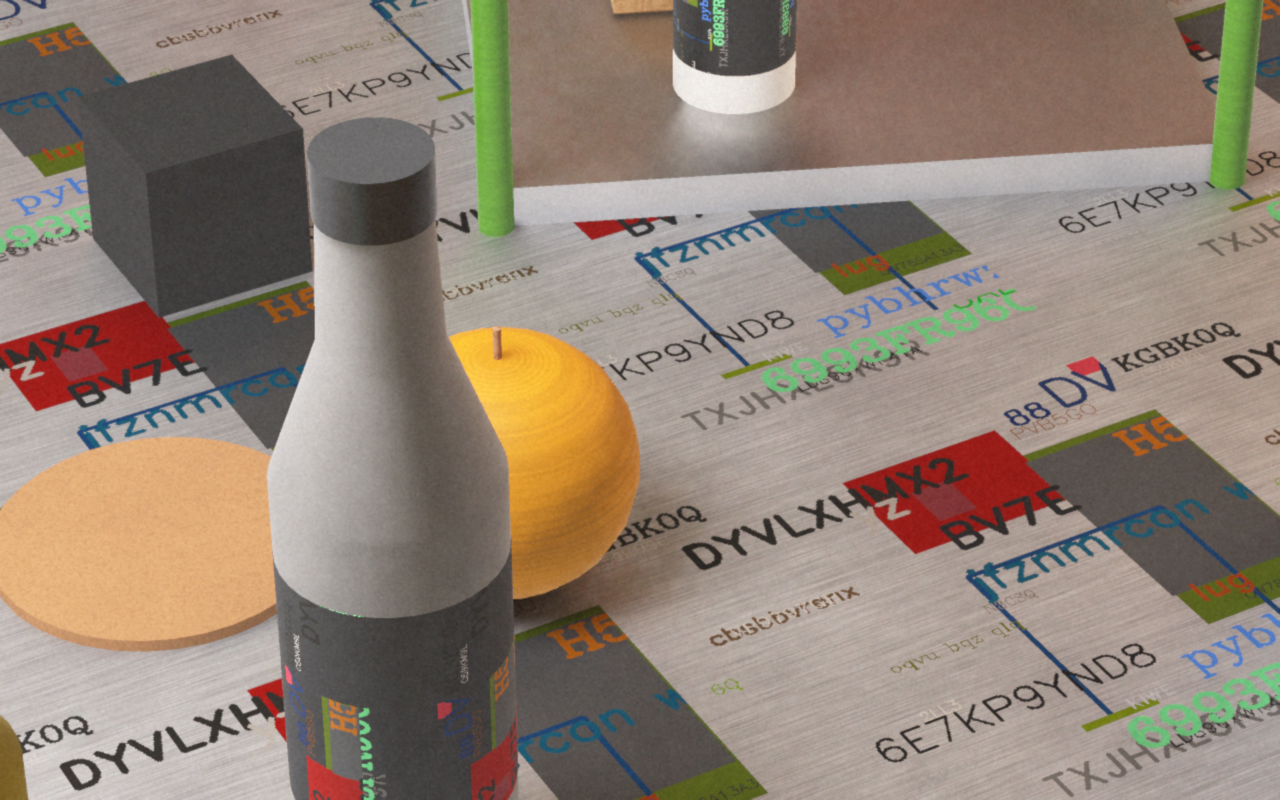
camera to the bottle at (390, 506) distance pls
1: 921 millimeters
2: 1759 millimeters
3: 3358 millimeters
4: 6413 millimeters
1
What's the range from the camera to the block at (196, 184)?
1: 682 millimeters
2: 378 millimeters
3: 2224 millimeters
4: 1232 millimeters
4
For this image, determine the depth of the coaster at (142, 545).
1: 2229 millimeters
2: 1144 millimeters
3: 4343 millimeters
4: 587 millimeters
2
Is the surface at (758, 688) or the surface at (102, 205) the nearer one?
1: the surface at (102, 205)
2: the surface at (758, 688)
2
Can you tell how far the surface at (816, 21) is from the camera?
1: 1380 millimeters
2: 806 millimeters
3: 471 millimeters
1
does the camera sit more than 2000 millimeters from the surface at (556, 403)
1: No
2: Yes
1
